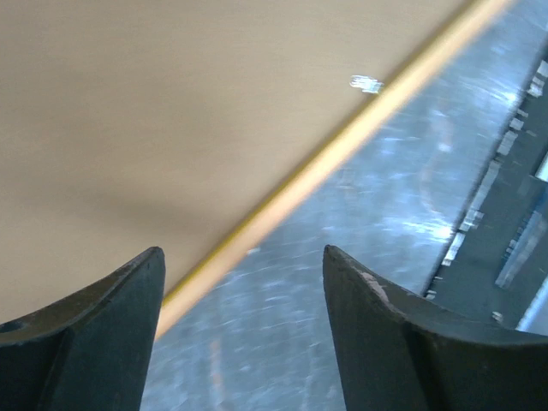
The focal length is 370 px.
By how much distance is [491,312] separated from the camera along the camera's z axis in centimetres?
35.4

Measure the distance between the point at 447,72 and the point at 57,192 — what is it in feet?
0.878

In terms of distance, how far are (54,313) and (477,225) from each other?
32.4 cm

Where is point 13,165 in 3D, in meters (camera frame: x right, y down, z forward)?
(-0.153, -0.023, 0.205)

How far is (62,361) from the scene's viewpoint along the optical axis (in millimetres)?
63

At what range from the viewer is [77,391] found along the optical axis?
68mm

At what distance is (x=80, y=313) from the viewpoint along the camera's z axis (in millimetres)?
77

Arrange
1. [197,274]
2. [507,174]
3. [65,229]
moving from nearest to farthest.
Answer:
[65,229], [197,274], [507,174]

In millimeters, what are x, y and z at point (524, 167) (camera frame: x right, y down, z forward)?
(200, -30, 310)

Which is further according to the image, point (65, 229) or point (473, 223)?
point (473, 223)

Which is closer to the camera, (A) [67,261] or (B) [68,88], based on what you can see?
(B) [68,88]

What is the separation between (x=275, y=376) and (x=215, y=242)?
0.473 feet

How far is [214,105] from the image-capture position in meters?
0.219

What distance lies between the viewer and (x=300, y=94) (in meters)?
0.231

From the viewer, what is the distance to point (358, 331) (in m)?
0.102

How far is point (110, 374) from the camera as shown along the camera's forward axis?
0.281 feet

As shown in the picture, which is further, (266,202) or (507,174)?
(507,174)

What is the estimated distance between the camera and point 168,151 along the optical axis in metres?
0.219

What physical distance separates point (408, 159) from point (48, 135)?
0.787ft

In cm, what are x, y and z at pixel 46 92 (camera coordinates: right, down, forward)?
(-12.7, -6.3, 19.6)

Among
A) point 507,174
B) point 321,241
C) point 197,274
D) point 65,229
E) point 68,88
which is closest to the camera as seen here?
point 68,88

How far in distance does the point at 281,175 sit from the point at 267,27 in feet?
0.292

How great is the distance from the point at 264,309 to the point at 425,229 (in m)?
0.144
